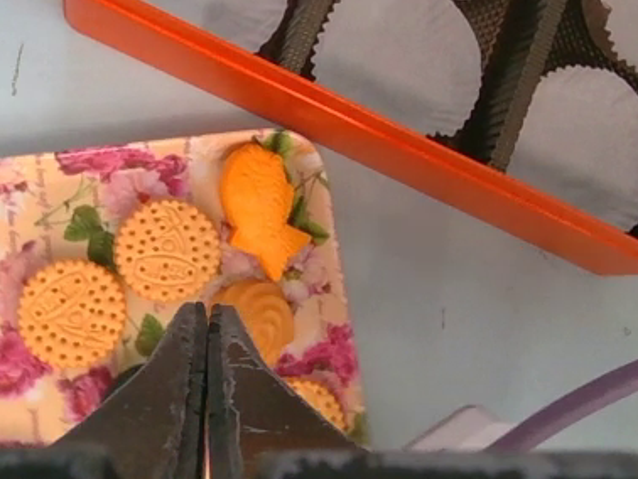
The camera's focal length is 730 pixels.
(1) If you rotated this photo by 180 degrees, would the fish-shaped cookie at (255, 189) be the lower of the two, compared with the orange cookie at (71, 301)?
Solution: Yes.
(2) If the image is turned a quarter turn clockwise, does the orange cookie at (71, 301) end up lower or higher than the fish-shaped cookie at (255, 189)?
Solution: Higher.
(3) Would pushing the orange cookie at (71, 301) to the right, as seen from the camera, move it toward the fish-shaped cookie at (255, 189)?
Solution: Yes.
(4) Turn the image a quarter turn anticlockwise: which of the orange cookie at (71, 301) or the fish-shaped cookie at (255, 189) is then nearer the right-hand edge?
Solution: The orange cookie.
